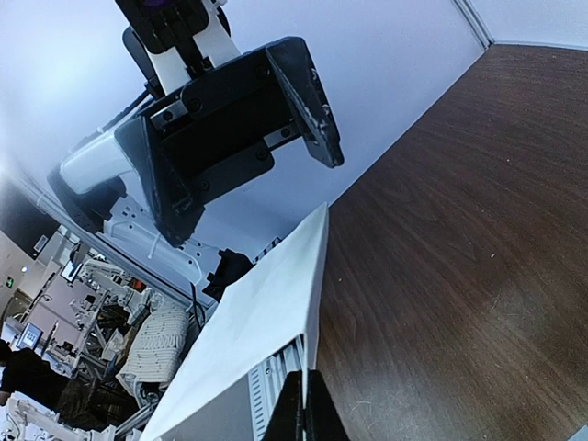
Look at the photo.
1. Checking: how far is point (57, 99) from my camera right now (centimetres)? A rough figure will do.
Approximately 49 cm.
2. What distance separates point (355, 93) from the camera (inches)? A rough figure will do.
Approximately 24 in.
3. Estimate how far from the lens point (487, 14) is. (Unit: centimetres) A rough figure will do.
Approximately 51 cm.
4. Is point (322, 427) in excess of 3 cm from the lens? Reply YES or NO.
YES.
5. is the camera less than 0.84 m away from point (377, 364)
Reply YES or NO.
YES.
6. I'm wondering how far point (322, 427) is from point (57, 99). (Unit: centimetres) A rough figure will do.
Approximately 74 cm.
